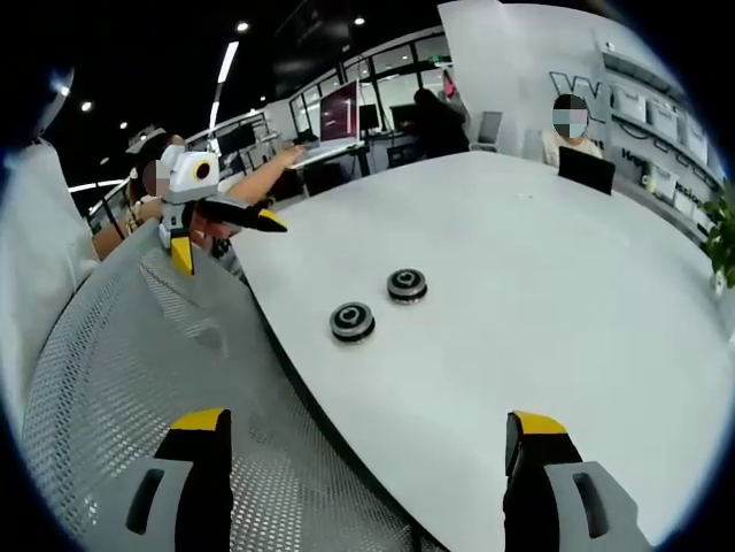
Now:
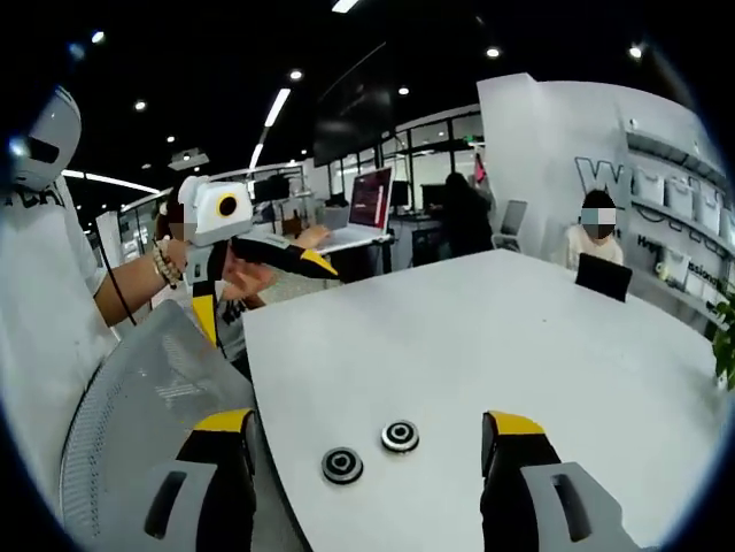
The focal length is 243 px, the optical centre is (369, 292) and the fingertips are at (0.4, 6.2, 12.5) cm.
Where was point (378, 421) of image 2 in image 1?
[381, 278]
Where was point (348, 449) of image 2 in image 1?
[355, 303]
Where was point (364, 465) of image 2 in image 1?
[374, 317]
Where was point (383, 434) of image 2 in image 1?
[388, 282]
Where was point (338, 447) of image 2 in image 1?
[344, 304]
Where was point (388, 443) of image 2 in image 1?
[395, 290]
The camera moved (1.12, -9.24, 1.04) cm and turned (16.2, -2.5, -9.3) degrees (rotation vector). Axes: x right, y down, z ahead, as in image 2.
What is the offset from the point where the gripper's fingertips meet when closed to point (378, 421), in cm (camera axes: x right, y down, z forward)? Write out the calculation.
Match in image 1: (381, 278)
Lens distortion: too large to triangulate
Estimated depth ≈ 27.9 cm
Right of the camera ≈ 1.1 cm
Down from the camera ≈ 16.4 cm
From the fingertips = (right, down, depth) − fingertips = (1.1, 16.4, 27.9) − (0.4, 6.2, 12.5) = (0.7, 10.2, 15.4) cm
Between the fingers? no
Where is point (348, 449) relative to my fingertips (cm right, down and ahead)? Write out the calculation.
Match in image 1: (355, 303)
Lens distortion: too large to triangulate
Estimated depth ≈ 22.4 cm
Right of the camera ≈ -2.3 cm
Down from the camera ≈ 16.9 cm
From the fingertips = (right, down, depth) − fingertips = (-2.3, 16.9, 22.4) − (0.4, 6.2, 12.5) = (-2.7, 10.7, 9.9) cm
Between the fingers? no
